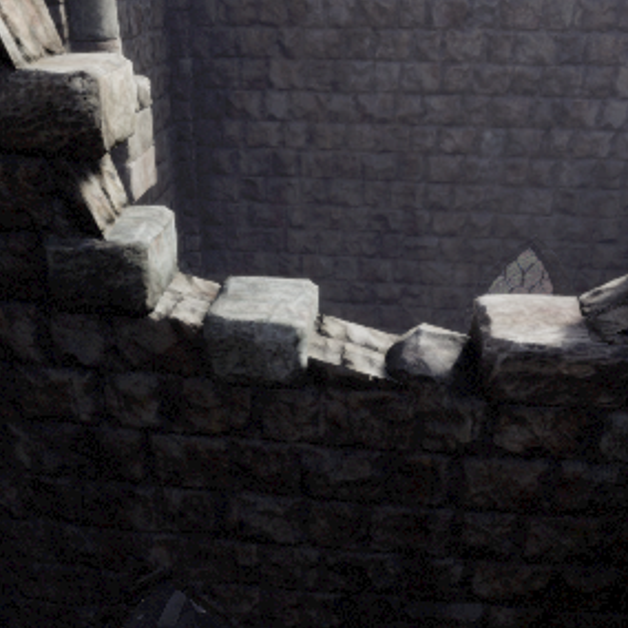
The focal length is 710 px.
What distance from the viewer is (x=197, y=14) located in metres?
12.9

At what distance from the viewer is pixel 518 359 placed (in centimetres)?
457

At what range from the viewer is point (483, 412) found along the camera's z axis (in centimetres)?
477

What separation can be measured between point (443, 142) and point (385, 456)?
9.30m

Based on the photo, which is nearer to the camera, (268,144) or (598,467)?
(598,467)

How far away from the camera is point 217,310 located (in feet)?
15.6

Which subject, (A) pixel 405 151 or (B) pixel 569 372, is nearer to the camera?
(B) pixel 569 372

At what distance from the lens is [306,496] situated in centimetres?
515

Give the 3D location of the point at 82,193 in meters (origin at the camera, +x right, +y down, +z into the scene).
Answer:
(-1.44, -0.70, 4.54)

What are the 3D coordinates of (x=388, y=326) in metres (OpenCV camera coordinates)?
(1.48, 0.37, 14.64)

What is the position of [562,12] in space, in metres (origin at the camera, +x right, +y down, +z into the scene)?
(3.88, -4.55, 12.46)

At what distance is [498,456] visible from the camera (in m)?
4.89

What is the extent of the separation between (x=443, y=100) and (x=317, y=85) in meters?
2.16

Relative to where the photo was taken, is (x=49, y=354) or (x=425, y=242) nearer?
(x=49, y=354)

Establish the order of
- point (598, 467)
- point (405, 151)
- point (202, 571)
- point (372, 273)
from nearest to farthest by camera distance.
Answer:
1. point (598, 467)
2. point (202, 571)
3. point (405, 151)
4. point (372, 273)

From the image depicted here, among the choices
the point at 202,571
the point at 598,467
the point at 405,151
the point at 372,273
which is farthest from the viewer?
the point at 372,273

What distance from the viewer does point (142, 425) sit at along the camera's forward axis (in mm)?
5078

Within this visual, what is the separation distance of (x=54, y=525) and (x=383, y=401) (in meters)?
2.94

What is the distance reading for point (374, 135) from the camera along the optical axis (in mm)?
13323

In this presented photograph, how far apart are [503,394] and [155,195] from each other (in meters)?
8.85

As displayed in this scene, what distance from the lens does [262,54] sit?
1305 cm

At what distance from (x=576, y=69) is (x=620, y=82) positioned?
0.76m

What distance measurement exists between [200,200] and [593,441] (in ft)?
34.4
